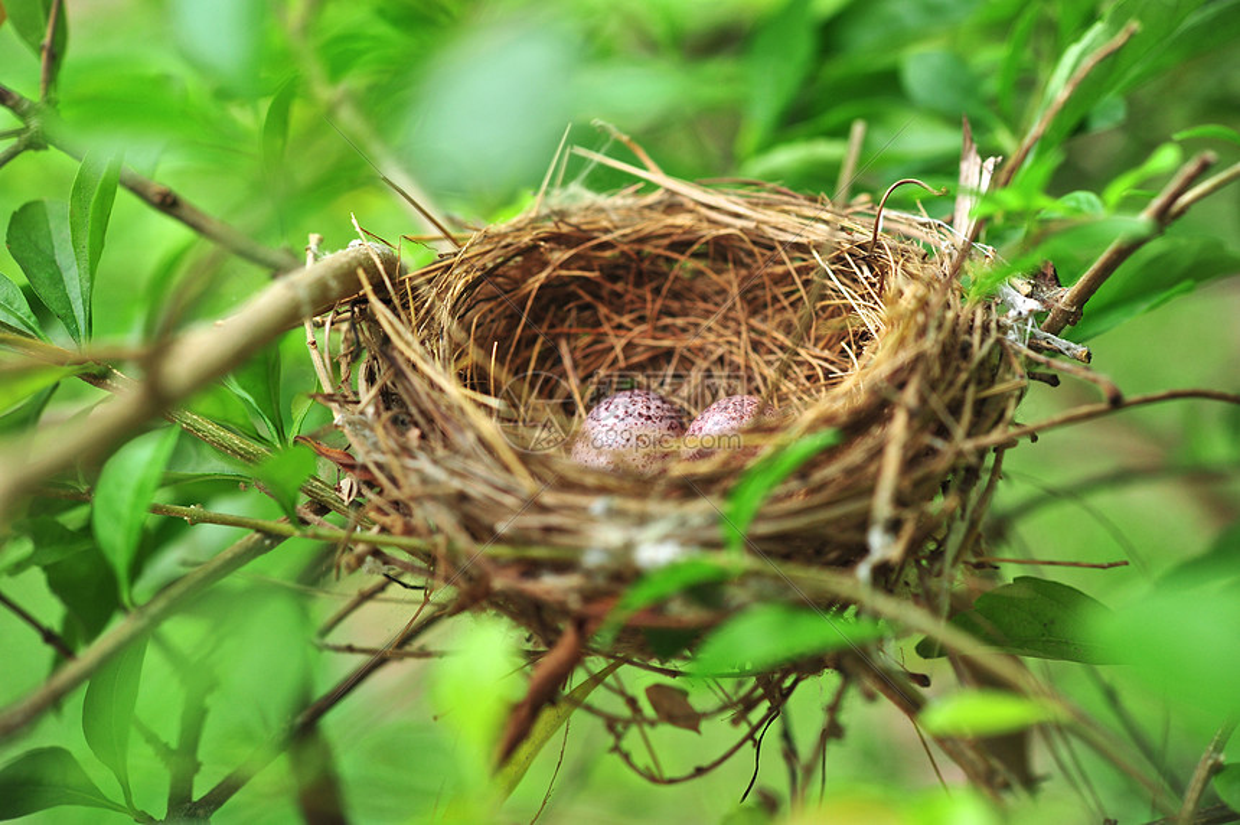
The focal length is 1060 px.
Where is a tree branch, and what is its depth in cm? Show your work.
Pixel: (1126, 247)
Endpoints: (1046, 331), (1211, 153)
Apparent span = √((1211 − 1046)² + (331 − 153)²) = 243 px
Real span ≈ 3.7 cm
Distance from the camera = focal length × real span / apparent span = 1060 × 3.7 / 243 = 16.1 cm
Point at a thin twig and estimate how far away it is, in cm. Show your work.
Pixel: (1041, 131)
Endpoints: (952, 276), (1131, 22)
Apparent span = √((1131 − 952)² + (276 − 22)²) = 311 px
Real span ≈ 5.0 cm
Distance from the camera = focal length × real span / apparent span = 1060 × 5.0 / 311 = 17.0 cm
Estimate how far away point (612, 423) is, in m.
0.236
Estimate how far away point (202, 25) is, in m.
0.157
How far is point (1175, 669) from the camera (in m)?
0.117
